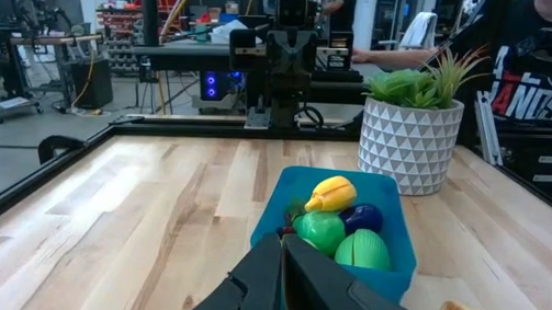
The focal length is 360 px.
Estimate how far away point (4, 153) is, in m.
2.618
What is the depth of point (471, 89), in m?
0.680
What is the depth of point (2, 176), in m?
2.292
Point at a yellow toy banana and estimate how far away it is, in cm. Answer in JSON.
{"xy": [335, 193], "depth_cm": 36.9}
